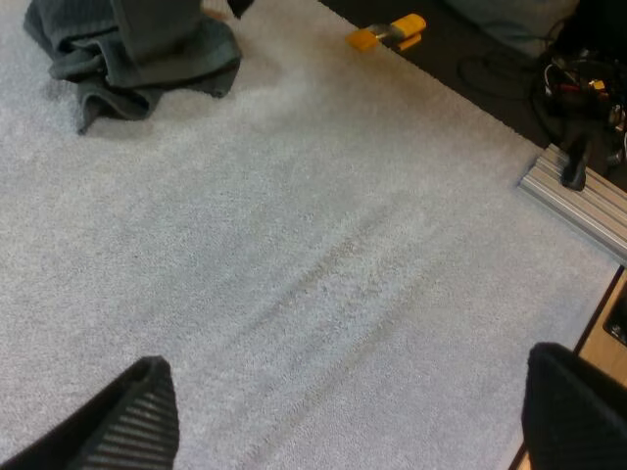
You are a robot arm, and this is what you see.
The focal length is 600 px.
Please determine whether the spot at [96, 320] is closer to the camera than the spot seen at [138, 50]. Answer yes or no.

yes

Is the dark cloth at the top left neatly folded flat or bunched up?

The dark cloth is bunched up.

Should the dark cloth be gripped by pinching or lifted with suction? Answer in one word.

Pinching

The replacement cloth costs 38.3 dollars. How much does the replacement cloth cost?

The replacement cloth costs 38.3 dollars.

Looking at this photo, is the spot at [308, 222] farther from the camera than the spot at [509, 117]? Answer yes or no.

no

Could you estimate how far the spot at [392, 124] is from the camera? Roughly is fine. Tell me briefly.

Close to 61 centimetres.

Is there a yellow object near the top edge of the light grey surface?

Yes, there is.

